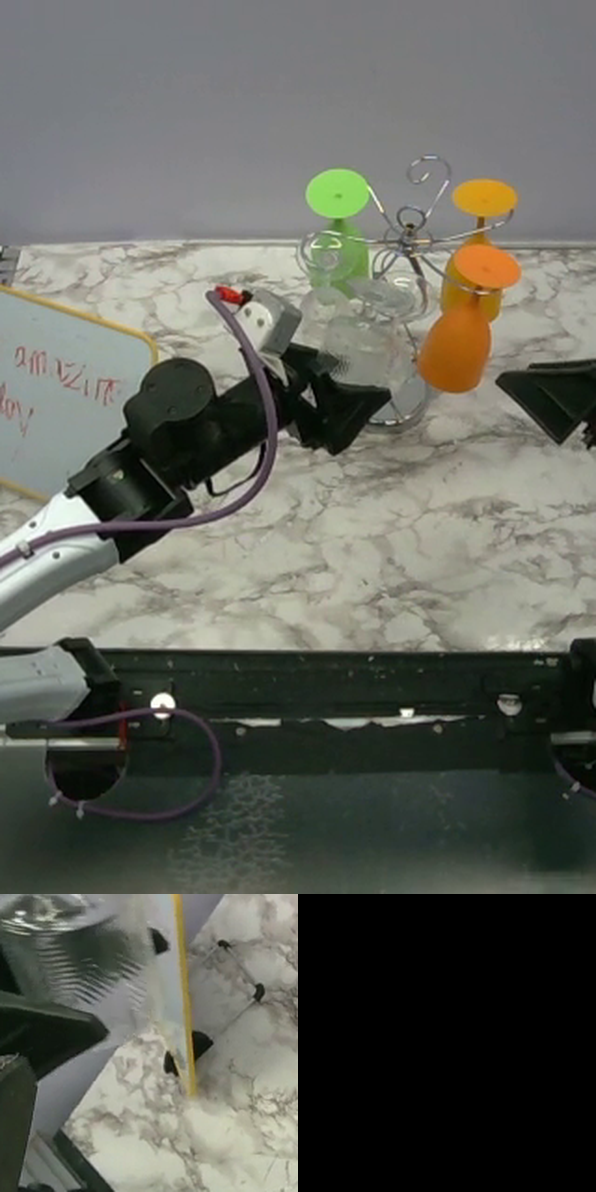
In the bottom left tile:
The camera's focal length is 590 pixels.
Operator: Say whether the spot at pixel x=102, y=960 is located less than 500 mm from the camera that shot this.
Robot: yes
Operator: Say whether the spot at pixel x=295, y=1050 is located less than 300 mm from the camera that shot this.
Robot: no
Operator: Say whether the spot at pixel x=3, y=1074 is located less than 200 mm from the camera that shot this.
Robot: yes
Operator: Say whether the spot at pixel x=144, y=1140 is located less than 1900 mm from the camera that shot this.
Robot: yes
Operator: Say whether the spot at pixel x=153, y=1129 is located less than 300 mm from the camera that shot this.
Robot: no
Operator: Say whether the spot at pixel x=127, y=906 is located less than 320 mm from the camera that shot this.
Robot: yes
